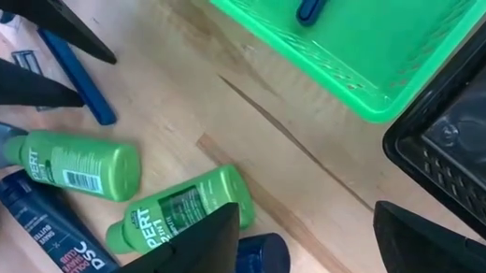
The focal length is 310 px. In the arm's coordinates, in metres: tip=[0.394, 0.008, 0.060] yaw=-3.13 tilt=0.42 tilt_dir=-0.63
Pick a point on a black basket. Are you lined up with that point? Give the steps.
Black basket: pixel (450, 188)
Where the gripper would land: (341, 186)
Offset right in the image ≈ 0.048 m
Offset up in the image ≈ 0.009 m
Image right, in the arm's axes = (cos(yaw), sin(yaw)) = (cos(-3.13), sin(-3.13)) = (-1.000, -0.012)
Image up, in the arm's axes = (-sin(yaw), cos(yaw)) = (0.012, -1.000)
Move = offset right × image right + offset up × image up = 0.048 × (-1.000, -0.012) + 0.009 × (0.012, -1.000) = (-0.048, -0.010) m
Goal = tip + move = (0.394, 0.008) + (-0.048, -0.010) = (0.346, -0.002) m
Length of the move = √((-0.048)² + (-0.010)²) = 0.049 m
Lined up (within 0.02 m)? 0.049 ≥ 0.02, so no
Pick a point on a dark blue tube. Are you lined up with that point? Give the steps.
Dark blue tube: pixel (35, 204)
Where the gripper would land: (341, 186)
Offset right in the image ≈ -0.208 m
Offset up in the image ≈ -0.019 m
Image right, in the arm's axes = (cos(yaw), sin(yaw)) = (cos(-3.13), sin(-3.13)) = (-1.000, -0.012)
Image up, in the arm's axes = (-sin(yaw), cos(yaw)) = (0.012, -1.000)
Move = offset right × image right + offset up × image up = -0.208 × (-1.000, -0.012) + (-0.019) × (0.012, -1.000) = (0.208, 0.021) m
Goal = tip + move = (0.394, 0.008) + (0.208, 0.021) = (0.602, 0.029) m
Length of the move = √(0.208² + 0.021²) = 0.209 m
Lined up (within 0.02 m)? 0.209 ≥ 0.02, so no
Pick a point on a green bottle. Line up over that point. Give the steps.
Green bottle: pixel (83, 164)
Where the gripper would land: (341, 186)
Offset right in the image ≈ -0.159 m
Offset up in the image ≈ 0.011 m
Image right, in the arm's axes = (cos(yaw), sin(yaw)) = (cos(-3.13), sin(-3.13)) = (-1.000, -0.012)
Image up, in the arm's axes = (-sin(yaw), cos(yaw)) = (0.012, -1.000)
Move = offset right × image right + offset up × image up = -0.159 × (-1.000, -0.012) + 0.011 × (0.012, -1.000) = (0.159, -0.009) m
Goal = tip + move = (0.394, 0.008) + (0.159, -0.009) = (0.553, -0.001) m
Length of the move = √(0.159² + (-0.009)²) = 0.159 m
Lined up before moving (within 0.02 m)? 0.159 ≥ 0.02, so no
